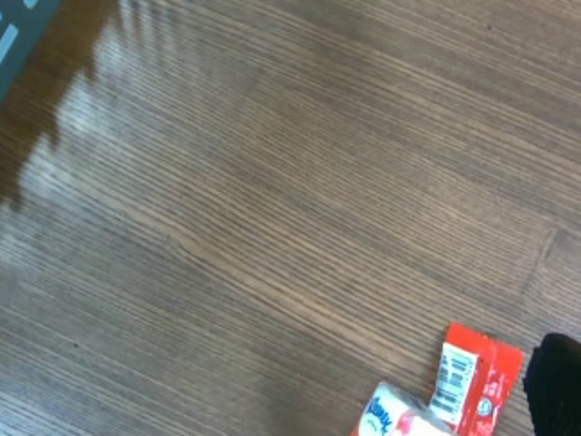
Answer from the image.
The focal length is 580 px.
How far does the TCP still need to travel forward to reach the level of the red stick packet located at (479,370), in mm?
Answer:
129
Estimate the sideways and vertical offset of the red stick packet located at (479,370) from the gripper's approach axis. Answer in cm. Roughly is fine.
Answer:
right: 11, then down: 13
